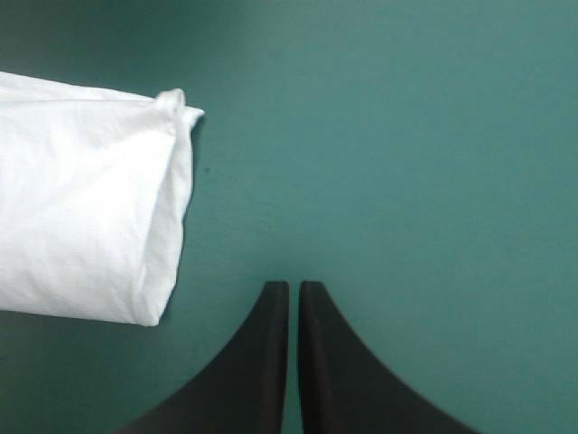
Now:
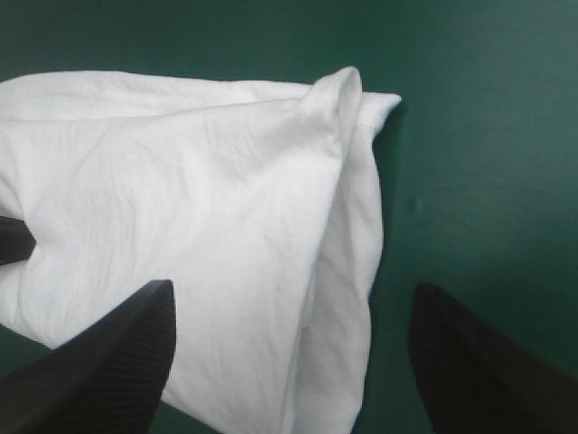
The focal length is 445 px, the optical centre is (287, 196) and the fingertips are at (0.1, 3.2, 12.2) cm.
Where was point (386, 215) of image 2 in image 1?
[193, 175]
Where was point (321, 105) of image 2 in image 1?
[167, 105]
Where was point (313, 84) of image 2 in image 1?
[156, 95]
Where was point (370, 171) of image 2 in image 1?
[187, 148]
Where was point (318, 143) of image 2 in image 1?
[161, 127]
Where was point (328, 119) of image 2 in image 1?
[170, 114]
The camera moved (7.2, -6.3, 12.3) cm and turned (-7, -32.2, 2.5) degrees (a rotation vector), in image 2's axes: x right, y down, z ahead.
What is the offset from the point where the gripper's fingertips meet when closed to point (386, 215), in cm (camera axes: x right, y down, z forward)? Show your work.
In image 1: (193, 175)
Lens distortion: small
Corrected for the turn = (193, 175) rotated by (7, 32.2, -2.5) degrees = (450, 115)
Shift in y = 115 - 215 = -100 px
Pixels from centre = 115 - 196 = -81 px
Depth = (focal length · move down - pixels from centre · move ahead) / shift = (445 · (-6.3) - (-81) · 12.3) / (-100) = (-2803.5 - (-996.3)) / (-100) = -1807.2 / (-100) = 18.1 cm
Right of the camera = (x - centre x) · depth / focal length = (386 - 287) · 18.1 / 445 = 4.0 cm
Down from the camera = (y - centre y) · depth / focal length = (215 - 196) · 18.1 / 445 = 0.8 cm
Offset = (right, down, depth) - fingertips = (4.0, 0.8, 18.1) - (0.1, 3.2, 12.2) = (3.9, -2.4, 5.9) cm
Would closing now pinch that exact spot? no
